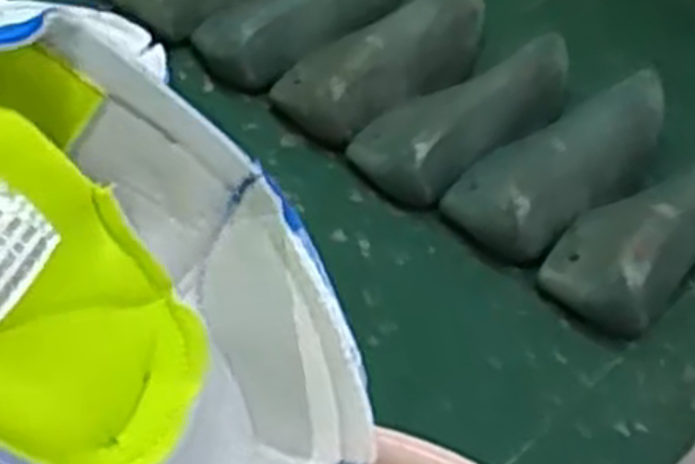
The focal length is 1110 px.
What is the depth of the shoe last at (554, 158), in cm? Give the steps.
Edge pixels: (459, 229), (662, 83)
True size ≈ 18.9 cm
Apparent size = √((662 − 459)² + (229 − 83)²) = 250 px
Distance = focal length × true size / apparent size = 1110 × 18.9 / 250 = 83.9 cm
